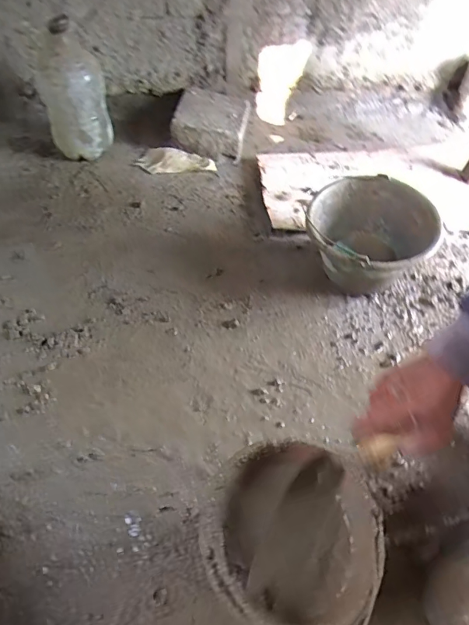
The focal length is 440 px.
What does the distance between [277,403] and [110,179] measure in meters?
0.74

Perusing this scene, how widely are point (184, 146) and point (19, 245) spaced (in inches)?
19.71

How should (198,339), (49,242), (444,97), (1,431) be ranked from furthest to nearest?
(444,97) → (49,242) → (198,339) → (1,431)

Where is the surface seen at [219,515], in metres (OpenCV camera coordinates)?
(-0.021, 0.273, 0.592)

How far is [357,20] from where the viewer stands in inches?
49.29

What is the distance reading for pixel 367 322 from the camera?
0.97m

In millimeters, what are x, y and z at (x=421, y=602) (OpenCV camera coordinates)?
(279, 434, 657)

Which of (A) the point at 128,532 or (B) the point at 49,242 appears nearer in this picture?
(A) the point at 128,532

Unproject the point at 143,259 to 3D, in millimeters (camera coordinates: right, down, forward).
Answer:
(-212, -123, 1026)

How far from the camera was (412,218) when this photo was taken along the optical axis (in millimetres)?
1059

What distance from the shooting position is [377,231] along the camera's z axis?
1060mm

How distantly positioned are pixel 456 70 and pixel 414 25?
22.0 centimetres

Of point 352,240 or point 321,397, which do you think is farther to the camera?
point 352,240

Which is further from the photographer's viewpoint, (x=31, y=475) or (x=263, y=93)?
(x=263, y=93)

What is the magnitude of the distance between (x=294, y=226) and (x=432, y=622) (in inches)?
32.11

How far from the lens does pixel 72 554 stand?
691 mm

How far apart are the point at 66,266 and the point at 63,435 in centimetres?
39.3

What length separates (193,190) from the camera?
118.3cm

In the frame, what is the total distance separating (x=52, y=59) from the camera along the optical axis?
1.00 metres

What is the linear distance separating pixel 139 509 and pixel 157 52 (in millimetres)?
1132

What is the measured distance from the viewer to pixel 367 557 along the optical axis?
605mm

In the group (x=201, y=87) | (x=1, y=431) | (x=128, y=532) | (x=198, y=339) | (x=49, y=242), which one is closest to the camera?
(x=128, y=532)

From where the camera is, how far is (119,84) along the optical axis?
4.097 feet
